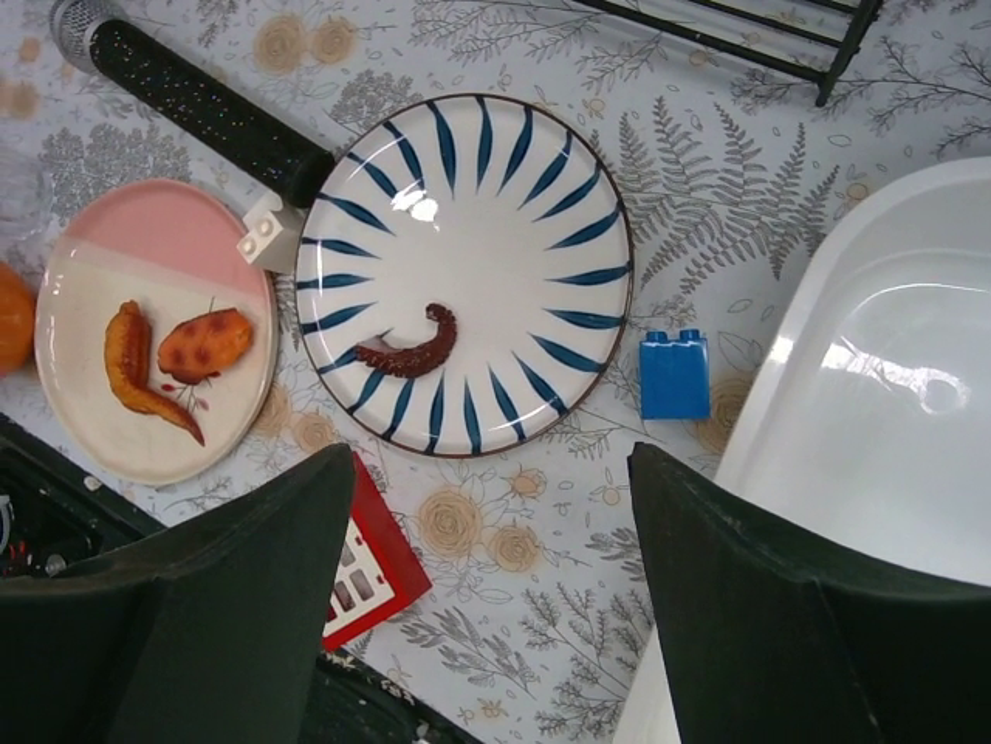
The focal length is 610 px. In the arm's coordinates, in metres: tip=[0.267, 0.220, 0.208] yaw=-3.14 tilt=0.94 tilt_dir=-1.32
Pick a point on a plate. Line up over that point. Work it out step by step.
Plate: pixel (473, 205)
Going straight down, the gripper lands at: (607, 423)
Gap right in the image ≈ -0.075 m
Gap up in the image ≈ 0.124 m
Image right, in the arm's axes = (cos(yaw), sin(yaw)) = (cos(-3.14), sin(-3.14)) = (-1.000, -0.002)
Image up, in the arm's axes = (-sin(yaw), cos(yaw)) = (0.002, -1.000)
Move = gap right × image right + gap up × image up = -0.075 × (-1.000, -0.002) + 0.124 × (0.002, -1.000) = (0.075, -0.124) m
New position = tip + move = (0.267, 0.220) + (0.075, -0.124) = (0.342, 0.096) m
Length of the move = √(0.075² + (-0.124)²) = 0.145 m
Lined up to begin with (within 0.02 m)? 0.145 ≥ 0.02, so no
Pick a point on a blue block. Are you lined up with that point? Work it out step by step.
Blue block: pixel (672, 363)
Going straight down, the gripper lands at: (607, 423)
Gap right in the image ≈ 0.036 m
Gap up in the image ≈ 0.031 m
Image right, in the arm's axes = (cos(yaw), sin(yaw)) = (cos(-3.14), sin(-3.14)) = (-1.000, -0.002)
Image up, in the arm's axes = (-sin(yaw), cos(yaw)) = (0.002, -1.000)
Move = gap right × image right + gap up × image up = 0.036 × (-1.000, -0.002) + 0.031 × (0.002, -1.000) = (-0.036, -0.031) m
New position = tip + move = (0.267, 0.220) + (-0.036, -0.031) = (0.231, 0.189) m
Length of the move = √((-0.036)² + (-0.031)²) = 0.048 m
Lined up (within 0.02 m)? 0.048 ≥ 0.02, so no
